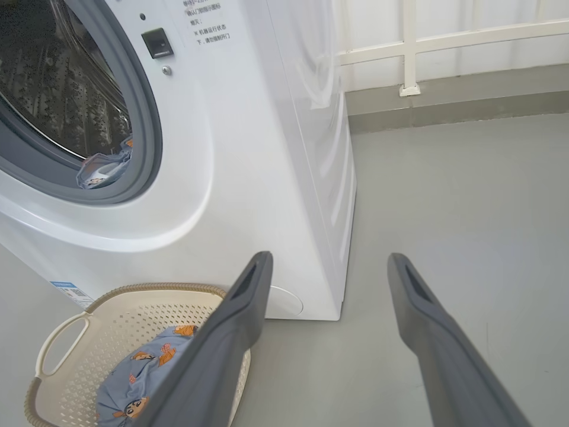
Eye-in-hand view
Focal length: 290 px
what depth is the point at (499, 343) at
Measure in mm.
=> 396 millimetres
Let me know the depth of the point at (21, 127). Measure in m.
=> 0.469 metres
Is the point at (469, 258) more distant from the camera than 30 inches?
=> no
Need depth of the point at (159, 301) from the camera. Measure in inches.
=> 21.6 inches
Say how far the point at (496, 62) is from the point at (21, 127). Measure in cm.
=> 127.6 centimetres
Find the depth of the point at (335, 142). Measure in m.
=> 0.494 metres
